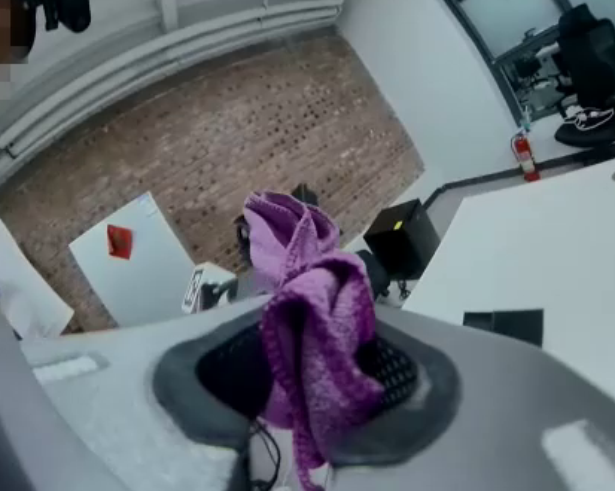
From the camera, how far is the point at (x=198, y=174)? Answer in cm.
About 156.0 cm

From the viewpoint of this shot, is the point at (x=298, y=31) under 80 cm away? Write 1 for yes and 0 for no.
0

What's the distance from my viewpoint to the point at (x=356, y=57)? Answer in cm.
About 197.0 cm

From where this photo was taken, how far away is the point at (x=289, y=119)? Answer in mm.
About 1790 mm

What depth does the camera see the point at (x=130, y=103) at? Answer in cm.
About 128.9 cm

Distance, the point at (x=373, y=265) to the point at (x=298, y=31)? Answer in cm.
About 244.4 cm

